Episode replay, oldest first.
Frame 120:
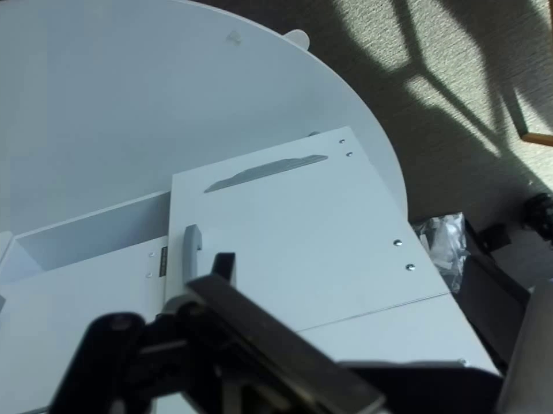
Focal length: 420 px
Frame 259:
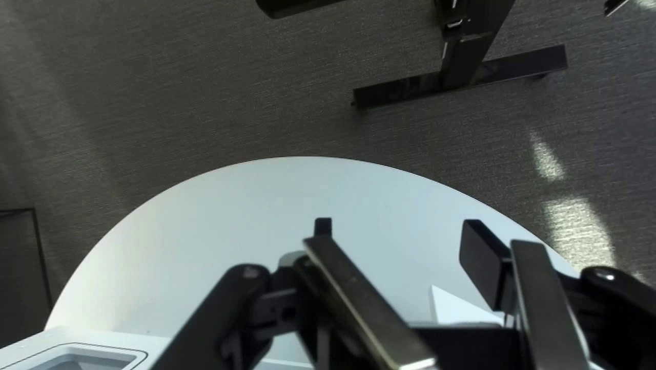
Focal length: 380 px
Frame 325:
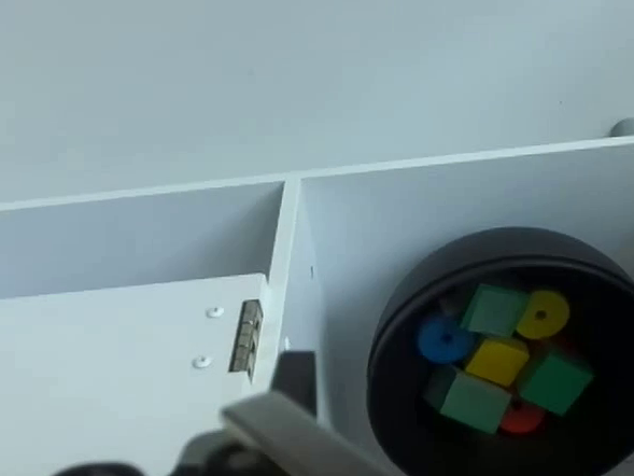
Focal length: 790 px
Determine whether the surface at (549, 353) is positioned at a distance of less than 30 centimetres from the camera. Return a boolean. false
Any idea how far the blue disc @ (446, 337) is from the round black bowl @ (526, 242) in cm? In the real scene, the blue disc @ (446, 337) and the round black bowl @ (526, 242) are separated by 6.2 centimetres, point to point.
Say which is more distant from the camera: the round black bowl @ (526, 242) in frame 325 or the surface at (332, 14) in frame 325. Of the round black bowl @ (526, 242) in frame 325 and the surface at (332, 14) in frame 325, the one farther from the camera is the surface at (332, 14) in frame 325.
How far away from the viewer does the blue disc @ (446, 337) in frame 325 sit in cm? The distance from the camera to the blue disc @ (446, 337) in frame 325 is 38.6 centimetres.
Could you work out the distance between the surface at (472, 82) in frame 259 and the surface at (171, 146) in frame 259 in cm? A straight line from the surface at (472, 82) in frame 259 to the surface at (171, 146) in frame 259 would be 106.7 centimetres long.
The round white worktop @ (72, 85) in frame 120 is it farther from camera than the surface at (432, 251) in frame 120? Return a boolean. false
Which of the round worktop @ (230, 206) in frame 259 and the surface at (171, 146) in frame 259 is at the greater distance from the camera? From the camera's viewpoint, the farther of the round worktop @ (230, 206) in frame 259 and the surface at (171, 146) in frame 259 is the surface at (171, 146) in frame 259.
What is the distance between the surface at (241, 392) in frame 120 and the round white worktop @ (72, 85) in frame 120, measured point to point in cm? The segment joining the surface at (241, 392) in frame 120 and the round white worktop @ (72, 85) in frame 120 has a length of 55.1 centimetres.
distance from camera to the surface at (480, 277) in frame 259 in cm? From the look of it, the surface at (480, 277) in frame 259 is 15.1 centimetres from the camera.
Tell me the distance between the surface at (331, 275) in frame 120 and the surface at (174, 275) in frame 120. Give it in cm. The segment joining the surface at (331, 275) in frame 120 and the surface at (174, 275) in frame 120 has a length of 15.9 centimetres.
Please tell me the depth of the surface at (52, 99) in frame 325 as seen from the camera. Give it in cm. The surface at (52, 99) in frame 325 is at a depth of 49.9 centimetres.
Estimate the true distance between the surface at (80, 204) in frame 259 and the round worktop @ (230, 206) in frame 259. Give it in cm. The straight-line distance between the surface at (80, 204) in frame 259 and the round worktop @ (230, 206) in frame 259 is 125.9 centimetres.
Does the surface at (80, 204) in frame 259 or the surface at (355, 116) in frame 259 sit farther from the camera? Between the surface at (80, 204) in frame 259 and the surface at (355, 116) in frame 259, the more distant from the lens is the surface at (80, 204) in frame 259.
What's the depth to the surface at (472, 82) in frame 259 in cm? The surface at (472, 82) in frame 259 sits 117.4 centimetres from the camera.
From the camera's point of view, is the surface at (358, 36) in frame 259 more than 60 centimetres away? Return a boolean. true
